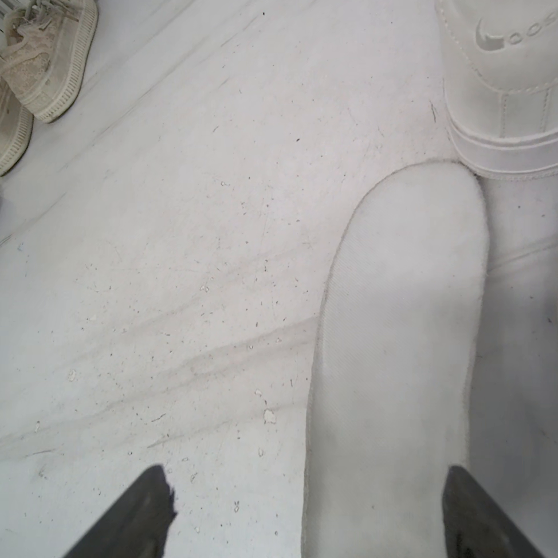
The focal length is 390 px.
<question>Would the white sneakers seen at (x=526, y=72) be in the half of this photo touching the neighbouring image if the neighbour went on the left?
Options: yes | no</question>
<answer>no</answer>
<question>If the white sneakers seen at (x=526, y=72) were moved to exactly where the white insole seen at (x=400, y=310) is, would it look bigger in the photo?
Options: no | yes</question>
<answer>no</answer>
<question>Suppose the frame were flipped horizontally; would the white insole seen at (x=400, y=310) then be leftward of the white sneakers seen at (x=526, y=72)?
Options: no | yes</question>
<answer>no</answer>
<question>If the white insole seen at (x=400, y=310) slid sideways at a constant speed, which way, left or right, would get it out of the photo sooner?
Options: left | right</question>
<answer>right</answer>
